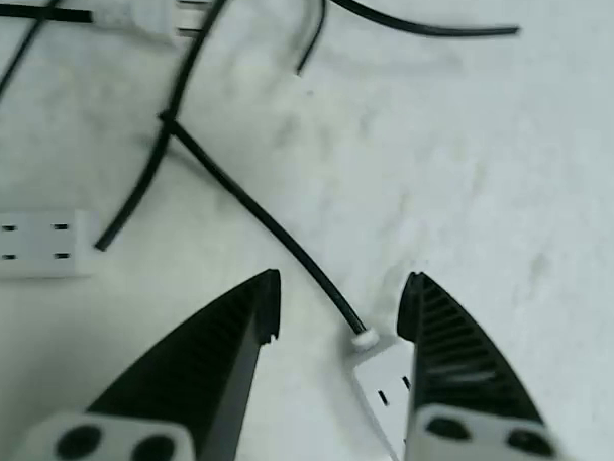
From the camera, how far is the plug seen at (148,18)?
1. 201 millimeters
2. 417 millimeters
1. 201 millimeters
Distance of the white socket seen at (382,381) from the lens?
1. 192 millimeters
2. 680 millimeters
3. 361 millimeters
4. 102 millimeters
1. 192 millimeters
What's the depth of pixel (551,6) in this frame?
1. 134 millimeters
2. 218 millimeters
2. 218 millimeters
Which has more distance from the camera: pixel (333,331) or pixel (459,382)?
1. pixel (459,382)
2. pixel (333,331)
2. pixel (333,331)
From where the camera stands, is pixel (204,386) or pixel (365,381) closer?
1. pixel (365,381)
2. pixel (204,386)
2. pixel (204,386)
